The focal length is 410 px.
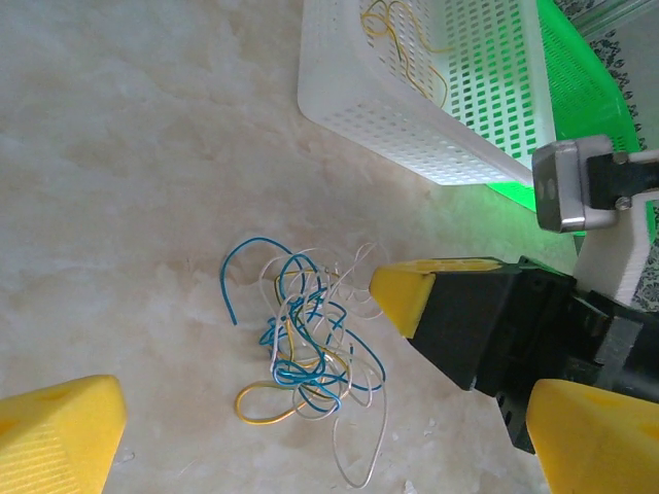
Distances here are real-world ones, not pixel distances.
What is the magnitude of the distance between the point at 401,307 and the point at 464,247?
0.272 meters

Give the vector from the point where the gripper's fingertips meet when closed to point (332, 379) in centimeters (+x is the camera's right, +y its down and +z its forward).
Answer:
(0.6, 5.8, 19.5)

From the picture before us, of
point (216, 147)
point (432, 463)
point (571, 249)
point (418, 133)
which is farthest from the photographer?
point (571, 249)

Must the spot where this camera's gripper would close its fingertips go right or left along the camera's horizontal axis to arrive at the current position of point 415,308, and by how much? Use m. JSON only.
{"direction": "right", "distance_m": 0.042}

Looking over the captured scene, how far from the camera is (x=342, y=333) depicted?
0.305 metres

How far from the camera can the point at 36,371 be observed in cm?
18.6

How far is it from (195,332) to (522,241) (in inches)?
17.71

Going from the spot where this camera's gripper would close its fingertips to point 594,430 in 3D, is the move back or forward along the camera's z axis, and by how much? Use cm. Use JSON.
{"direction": "back", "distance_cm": 2.0}

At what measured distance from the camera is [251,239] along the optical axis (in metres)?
0.273

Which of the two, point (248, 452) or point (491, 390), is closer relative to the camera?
point (491, 390)

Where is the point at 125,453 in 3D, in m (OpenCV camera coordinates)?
(-0.099, 0.102, 0.201)

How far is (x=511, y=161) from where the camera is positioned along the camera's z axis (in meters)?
0.307

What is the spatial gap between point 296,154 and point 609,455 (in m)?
0.277

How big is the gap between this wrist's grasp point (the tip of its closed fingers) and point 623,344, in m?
0.118

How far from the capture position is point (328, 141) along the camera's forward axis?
34.0 centimetres

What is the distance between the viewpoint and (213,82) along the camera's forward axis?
0.918 ft

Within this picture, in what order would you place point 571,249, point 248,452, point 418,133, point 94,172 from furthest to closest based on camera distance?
point 571,249, point 418,133, point 248,452, point 94,172

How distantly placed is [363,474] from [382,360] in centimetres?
8.3

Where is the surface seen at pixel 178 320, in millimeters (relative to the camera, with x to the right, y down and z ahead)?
(-83, 40, 232)

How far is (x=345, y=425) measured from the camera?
289 millimetres

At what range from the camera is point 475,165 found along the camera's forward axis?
1.101ft

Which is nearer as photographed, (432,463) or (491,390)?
(491,390)

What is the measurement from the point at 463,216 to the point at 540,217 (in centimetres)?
26.6

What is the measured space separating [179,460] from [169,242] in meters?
0.120

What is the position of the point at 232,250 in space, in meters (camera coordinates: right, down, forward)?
(-0.058, 0.000, 0.262)

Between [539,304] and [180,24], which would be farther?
[180,24]

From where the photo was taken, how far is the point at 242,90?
0.294 m
